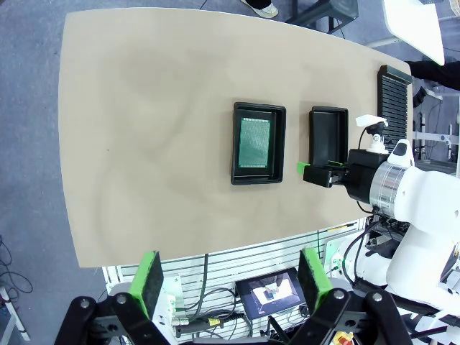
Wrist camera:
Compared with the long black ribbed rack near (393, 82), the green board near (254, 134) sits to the left in the photo.
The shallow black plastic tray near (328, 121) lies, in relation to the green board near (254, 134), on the right side of it in the image.
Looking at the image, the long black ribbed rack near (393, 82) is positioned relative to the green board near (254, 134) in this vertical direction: up.
